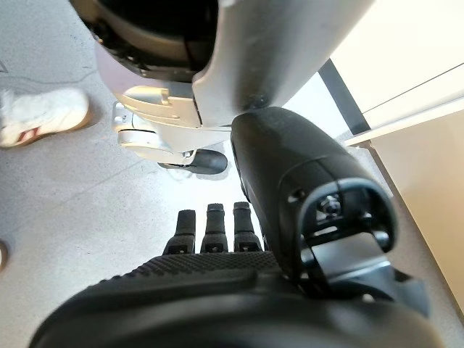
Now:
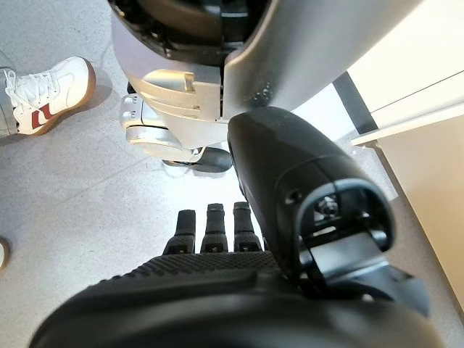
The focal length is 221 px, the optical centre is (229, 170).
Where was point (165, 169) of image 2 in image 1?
[160, 171]
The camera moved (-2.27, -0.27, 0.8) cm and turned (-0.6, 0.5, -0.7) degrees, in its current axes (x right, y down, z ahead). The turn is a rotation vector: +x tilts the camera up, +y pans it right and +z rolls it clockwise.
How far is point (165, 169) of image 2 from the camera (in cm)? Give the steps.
Match in image 1: (160, 171)
Lens distortion: small
Corrected for the turn = (160, 171) rotated by (0.6, -0.5, 0.7) degrees = (158, 168)
Shift in x = 158 - 165 = -7 px, too small to triangulate
Depth by eye ≈ 66.1 cm
